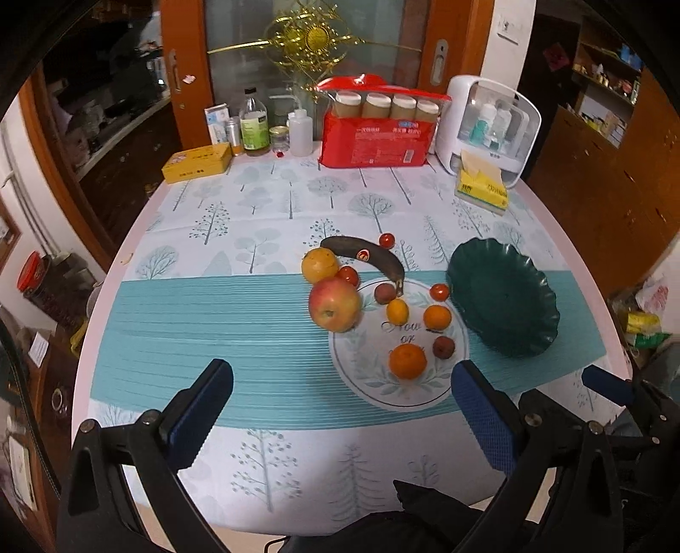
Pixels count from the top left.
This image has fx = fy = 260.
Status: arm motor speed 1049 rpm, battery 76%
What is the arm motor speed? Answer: 1049 rpm
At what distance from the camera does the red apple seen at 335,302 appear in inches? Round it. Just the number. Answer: 12
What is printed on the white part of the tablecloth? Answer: Trees
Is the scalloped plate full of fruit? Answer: No, the scalloped plate is empty.
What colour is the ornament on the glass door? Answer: The ornament on the glass door is gold.
